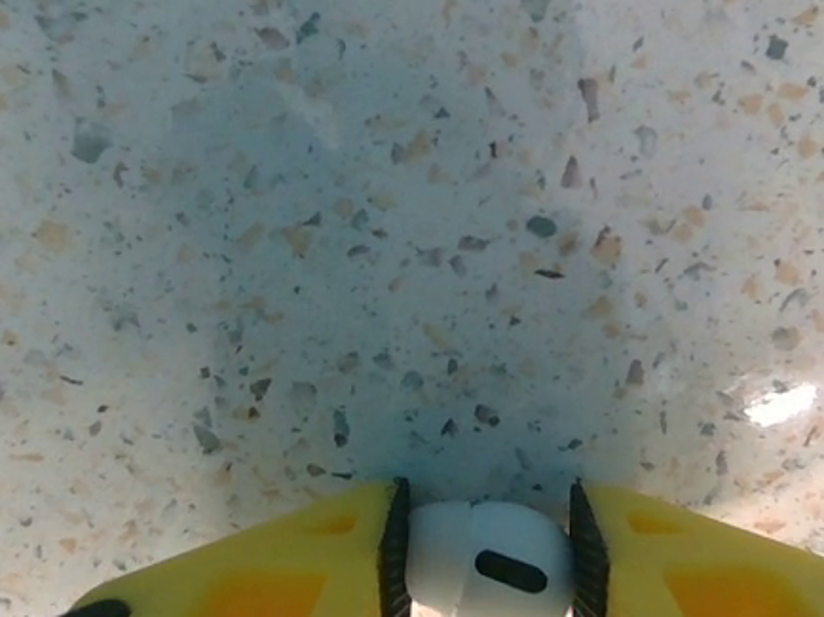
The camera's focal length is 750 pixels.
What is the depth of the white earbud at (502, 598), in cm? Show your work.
Actual span: about 1.8 cm
Opposite edges: (414, 598), (570, 598)
Span in pixels = 570 - 414 = 156 px
Distance from the camera = focal length * actual span / span in pixels = 750 * 1.8 / 156 = 8.7 cm
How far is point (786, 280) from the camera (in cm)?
9.0
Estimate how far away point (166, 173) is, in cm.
8.2
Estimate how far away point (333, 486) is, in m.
0.093
